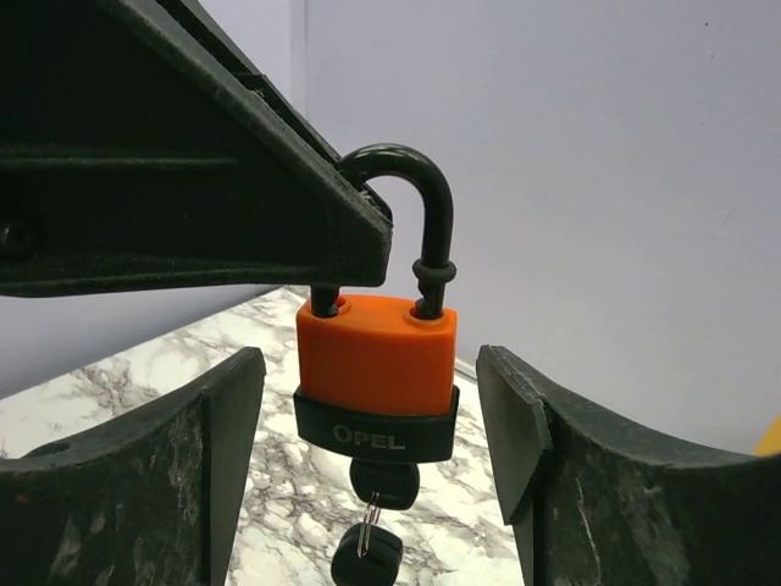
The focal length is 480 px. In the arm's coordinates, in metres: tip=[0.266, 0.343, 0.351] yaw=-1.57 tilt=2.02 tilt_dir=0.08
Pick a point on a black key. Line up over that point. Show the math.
Black key: pixel (394, 482)
Where the gripper would land: below the image
Error right in the image ≈ 0.011 m
Error up in the image ≈ -0.022 m, ignoring height (the point only appears above the landing spot because of the viewpoint)
Image right, in the arm's axes = (cos(yaw), sin(yaw)) = (cos(-1.57), sin(-1.57)) = (0.001, -1.000)
Image up, in the arm's axes = (-sin(yaw), cos(yaw)) = (1.000, 0.001)
Move = error right * image right + error up * image up = 0.011 * (0.001, -1.000) + (-0.022) * (1.000, 0.001) = (-0.022, -0.011) m
Target = tip + move = (0.266, 0.343) + (-0.022, -0.011) = (0.244, 0.332) m
Length of the move = sqrt((-0.022)^2 + (-0.011)^2) = 0.025 m
Lined up to begin with (within 0.02 m)? 0.025 >= 0.02, so no
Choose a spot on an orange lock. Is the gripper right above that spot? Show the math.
Orange lock: pixel (370, 359)
Where the gripper would land: below the image
Error right in the image ≈ -0.002 m
Error up in the image ≈ -0.030 m, ignoring height (the point only appears above the landing spot because of the viewpoint)
Image right, in the arm's axes = (cos(yaw), sin(yaw)) = (cos(-1.57), sin(-1.57)) = (0.001, -1.000)
Image up, in the arm's axes = (-sin(yaw), cos(yaw)) = (1.000, 0.001)
Move = error right * image right + error up * image up = -0.002 * (0.001, -1.000) + (-0.030) * (1.000, 0.001) = (-0.030, 0.002) m
Target = tip + move = (0.266, 0.343) + (-0.030, 0.002) = (0.236, 0.345) m
Length of the move = sqrt((-0.030)^2 + 0.002^2) = 0.030 m
Lined up (within 0.02 m)? 0.030 >= 0.02, so no
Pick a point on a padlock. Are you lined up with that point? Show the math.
Padlock: pixel (375, 397)
Where the gripper would land: below the image
Error right in the image ≈ 0.001 m
Error up in the image ≈ -0.031 m, ignoring height (the point only appears above the landing spot because of the viewpoint)
Image right, in the arm's axes = (cos(yaw), sin(yaw)) = (cos(-1.57), sin(-1.57)) = (0.001, -1.000)
Image up, in the arm's axes = (-sin(yaw), cos(yaw)) = (1.000, 0.001)
Move = error right * image right + error up * image up = 0.001 * (0.001, -1.000) + (-0.031) * (1.000, 0.001) = (-0.031, -0.001) m
Target = tip + move = (0.266, 0.343) + (-0.031, -0.001) = (0.235, 0.342) m
Length of the move = sqrt((-0.031)^2 + (-0.001)^2) = 0.031 m
Lined up (within 0.02 m)? 0.031 >= 0.02, so no
